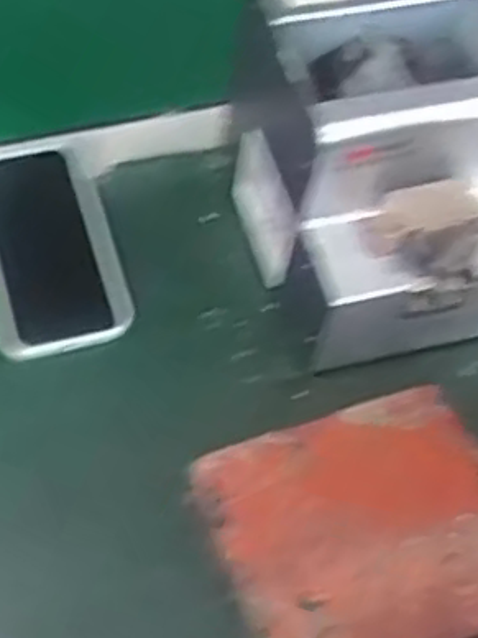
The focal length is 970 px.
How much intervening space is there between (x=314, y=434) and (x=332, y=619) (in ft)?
0.316

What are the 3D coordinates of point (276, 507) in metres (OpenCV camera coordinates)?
(0.019, 0.095, 0.491)

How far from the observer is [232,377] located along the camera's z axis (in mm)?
585

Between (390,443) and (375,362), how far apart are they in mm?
81

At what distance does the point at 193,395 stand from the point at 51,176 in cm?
17.0

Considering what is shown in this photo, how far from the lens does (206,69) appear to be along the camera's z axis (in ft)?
3.825

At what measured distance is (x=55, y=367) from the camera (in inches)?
22.15

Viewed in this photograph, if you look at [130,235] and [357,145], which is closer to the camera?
[357,145]

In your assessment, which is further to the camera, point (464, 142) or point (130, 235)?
point (130, 235)

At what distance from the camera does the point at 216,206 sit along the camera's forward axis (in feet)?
2.120

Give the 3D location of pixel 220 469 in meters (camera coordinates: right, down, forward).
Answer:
(-0.009, 0.078, 0.498)

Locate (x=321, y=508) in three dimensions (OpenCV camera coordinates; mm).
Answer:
(42, 97, 494)

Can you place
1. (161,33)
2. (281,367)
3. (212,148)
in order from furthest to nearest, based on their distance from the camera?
(161,33)
(212,148)
(281,367)

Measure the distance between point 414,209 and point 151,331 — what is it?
0.169 meters

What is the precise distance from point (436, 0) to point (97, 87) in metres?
0.640

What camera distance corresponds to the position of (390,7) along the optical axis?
549mm

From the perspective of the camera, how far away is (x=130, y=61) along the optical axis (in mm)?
1112

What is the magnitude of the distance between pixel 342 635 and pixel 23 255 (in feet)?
0.954

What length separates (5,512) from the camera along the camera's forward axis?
0.519m

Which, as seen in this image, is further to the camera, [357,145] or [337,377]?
[337,377]

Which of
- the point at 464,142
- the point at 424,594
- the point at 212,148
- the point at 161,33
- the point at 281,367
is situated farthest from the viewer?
the point at 161,33

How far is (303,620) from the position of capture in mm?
465

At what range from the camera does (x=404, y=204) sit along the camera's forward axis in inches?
21.40
